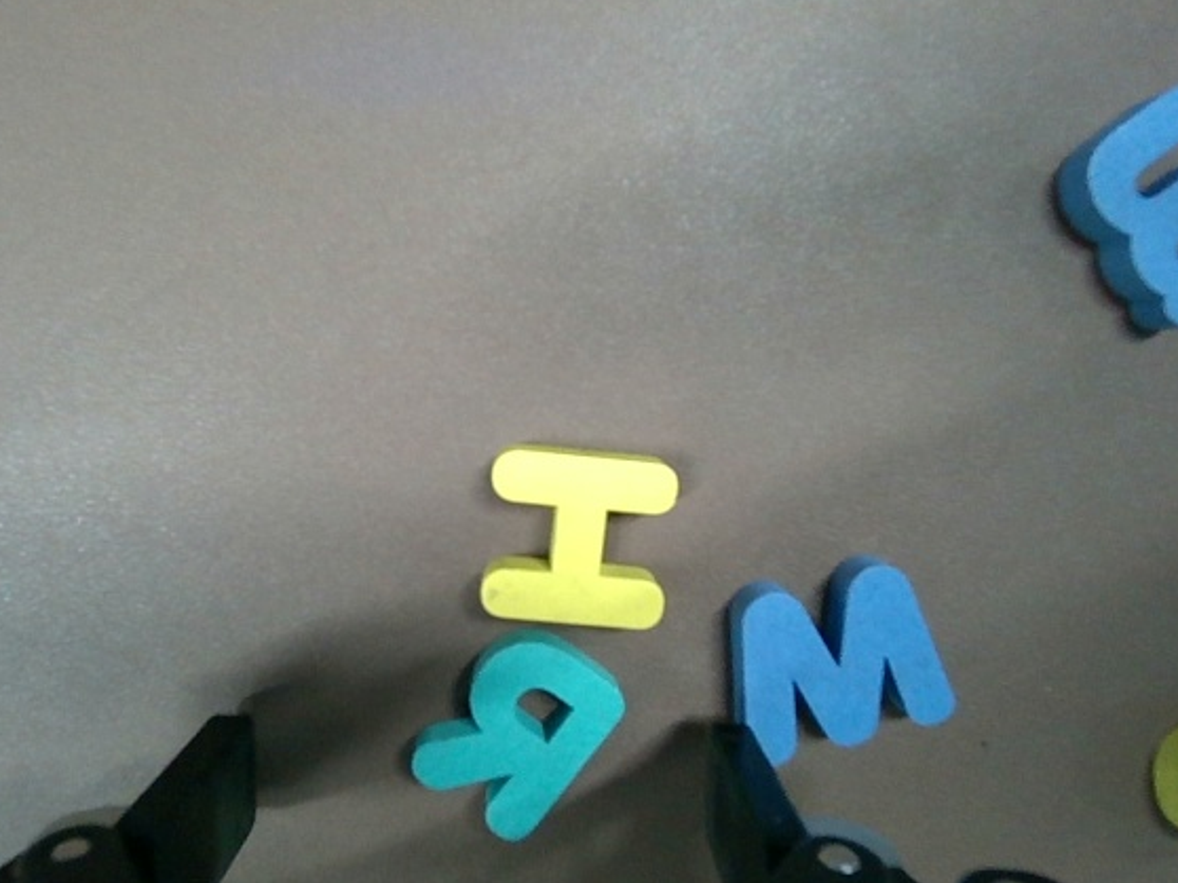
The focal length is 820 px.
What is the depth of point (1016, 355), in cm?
14.8
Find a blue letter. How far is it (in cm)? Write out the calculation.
Position in the image: (875, 653)
Opposite edges: (733, 682), (927, 632)
Size in pixels = sqrt((927 - 733)^2 + (682 - 632)^2) = 200 px
Real size ≈ 3.5 cm
Distance from the camera = focal length * real size / size in pixels = 820 * 3.5 / 200 = 14.3 cm
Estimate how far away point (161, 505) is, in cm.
14.5
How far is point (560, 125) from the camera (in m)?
0.14
